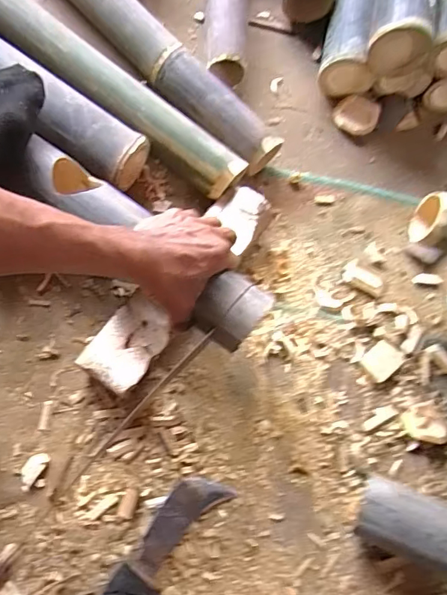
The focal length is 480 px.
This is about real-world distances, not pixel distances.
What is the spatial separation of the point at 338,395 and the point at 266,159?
31.8cm

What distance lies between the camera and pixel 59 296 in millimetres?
578

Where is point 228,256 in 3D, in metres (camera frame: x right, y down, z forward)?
(-0.001, -0.041, 0.501)

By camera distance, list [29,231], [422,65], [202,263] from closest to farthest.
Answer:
[29,231] → [202,263] → [422,65]

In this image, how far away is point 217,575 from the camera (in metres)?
0.53

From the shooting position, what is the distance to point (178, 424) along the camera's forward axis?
1.859 ft

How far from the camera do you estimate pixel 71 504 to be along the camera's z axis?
51.6 cm

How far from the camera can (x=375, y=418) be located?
0.62 metres

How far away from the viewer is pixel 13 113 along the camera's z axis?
0.49m

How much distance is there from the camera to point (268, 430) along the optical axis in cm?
59.2

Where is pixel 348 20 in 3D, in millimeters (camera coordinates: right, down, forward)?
(159, -379, 715)

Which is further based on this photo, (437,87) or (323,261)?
(437,87)

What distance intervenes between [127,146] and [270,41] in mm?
324

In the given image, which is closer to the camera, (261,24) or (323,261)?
(323,261)

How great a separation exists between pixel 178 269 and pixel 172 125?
0.825ft

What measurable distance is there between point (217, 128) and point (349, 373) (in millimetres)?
358

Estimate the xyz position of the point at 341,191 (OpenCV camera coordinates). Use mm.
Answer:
(152, -144, 707)

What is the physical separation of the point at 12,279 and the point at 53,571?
0.34 meters

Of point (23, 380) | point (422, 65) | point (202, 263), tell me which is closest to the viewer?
point (202, 263)

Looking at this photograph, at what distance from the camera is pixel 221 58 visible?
0.66 meters

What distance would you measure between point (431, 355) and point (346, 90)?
1.263 ft

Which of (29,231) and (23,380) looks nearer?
(29,231)

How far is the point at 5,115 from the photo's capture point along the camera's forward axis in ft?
1.61
